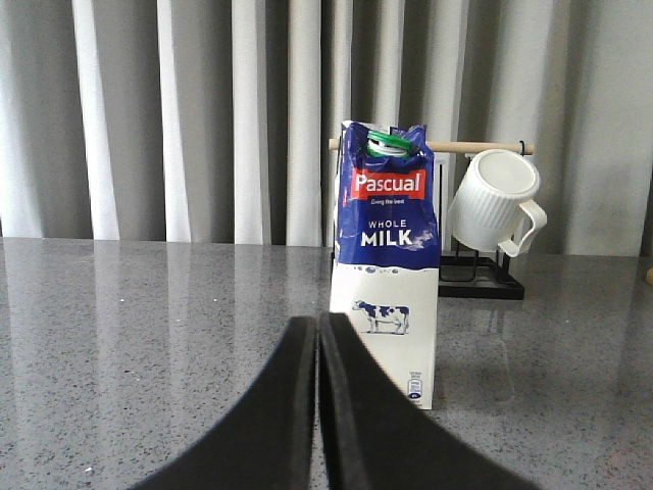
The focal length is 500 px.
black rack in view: 1
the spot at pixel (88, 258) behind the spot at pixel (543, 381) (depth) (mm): 284
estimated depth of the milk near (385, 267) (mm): 330
